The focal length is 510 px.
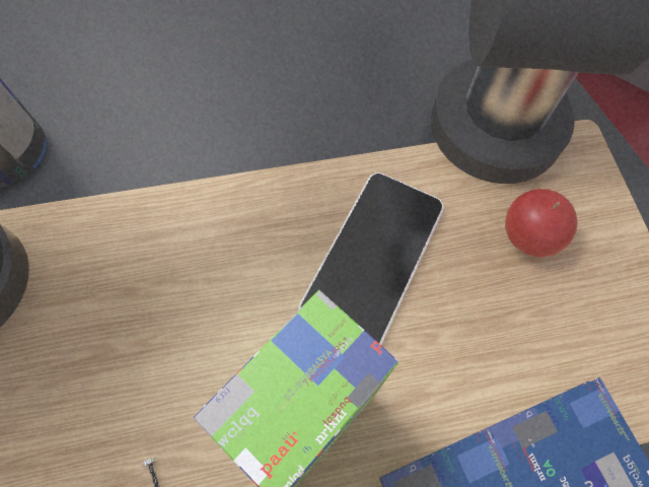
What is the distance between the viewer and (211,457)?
399 mm

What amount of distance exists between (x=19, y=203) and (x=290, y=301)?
0.883ft

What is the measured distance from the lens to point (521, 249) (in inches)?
17.38

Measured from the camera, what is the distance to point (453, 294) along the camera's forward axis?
45.0cm

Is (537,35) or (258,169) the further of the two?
(258,169)

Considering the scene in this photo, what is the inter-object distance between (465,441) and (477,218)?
20.3 centimetres

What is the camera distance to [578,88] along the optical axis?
1.788 feet

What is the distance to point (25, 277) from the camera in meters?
0.45

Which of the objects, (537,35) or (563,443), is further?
(563,443)

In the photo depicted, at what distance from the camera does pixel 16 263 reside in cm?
43.8

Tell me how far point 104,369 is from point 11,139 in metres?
0.22

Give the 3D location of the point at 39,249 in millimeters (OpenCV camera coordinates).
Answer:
(-251, 5, 468)

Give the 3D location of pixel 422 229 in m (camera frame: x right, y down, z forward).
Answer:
(0.090, -0.013, 0.466)

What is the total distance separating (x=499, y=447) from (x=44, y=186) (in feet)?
1.51

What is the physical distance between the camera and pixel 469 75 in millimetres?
503

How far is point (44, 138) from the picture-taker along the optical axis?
1.658 ft

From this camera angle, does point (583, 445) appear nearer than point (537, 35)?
No
